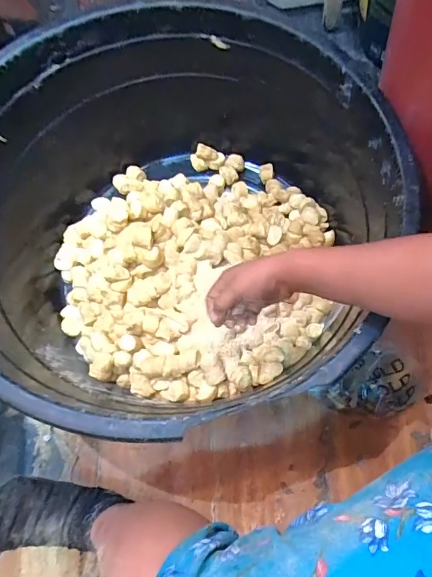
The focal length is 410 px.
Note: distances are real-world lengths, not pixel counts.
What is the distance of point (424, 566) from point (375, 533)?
39 millimetres

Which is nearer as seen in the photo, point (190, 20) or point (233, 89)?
point (190, 20)

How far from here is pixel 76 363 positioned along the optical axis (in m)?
0.726

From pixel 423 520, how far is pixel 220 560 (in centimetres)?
16.7

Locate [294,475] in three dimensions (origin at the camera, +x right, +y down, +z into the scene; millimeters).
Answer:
(143, 339, 686)

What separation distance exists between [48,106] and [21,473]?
2.329 ft

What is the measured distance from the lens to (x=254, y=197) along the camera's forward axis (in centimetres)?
87.0

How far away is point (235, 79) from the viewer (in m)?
0.834

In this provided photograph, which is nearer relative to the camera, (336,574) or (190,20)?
(336,574)

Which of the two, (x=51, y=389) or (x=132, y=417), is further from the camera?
(x=51, y=389)

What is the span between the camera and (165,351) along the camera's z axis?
71.0 cm

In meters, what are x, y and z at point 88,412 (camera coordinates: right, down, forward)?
(-0.144, 0.150, 0.498)

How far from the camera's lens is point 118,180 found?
939 mm

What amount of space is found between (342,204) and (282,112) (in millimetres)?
232

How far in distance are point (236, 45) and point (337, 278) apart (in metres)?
0.496

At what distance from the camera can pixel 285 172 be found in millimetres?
897

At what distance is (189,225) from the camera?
743 mm

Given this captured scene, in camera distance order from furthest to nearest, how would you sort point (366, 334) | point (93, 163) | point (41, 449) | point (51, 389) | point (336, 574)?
point (93, 163), point (41, 449), point (51, 389), point (366, 334), point (336, 574)

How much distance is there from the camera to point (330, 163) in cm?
89.9

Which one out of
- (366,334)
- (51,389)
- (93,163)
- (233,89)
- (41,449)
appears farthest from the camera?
(93,163)

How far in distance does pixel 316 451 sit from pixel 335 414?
7.7 cm

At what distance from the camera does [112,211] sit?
0.918 meters

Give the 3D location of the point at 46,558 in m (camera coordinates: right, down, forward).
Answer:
(-0.271, 0.447, 0.672)
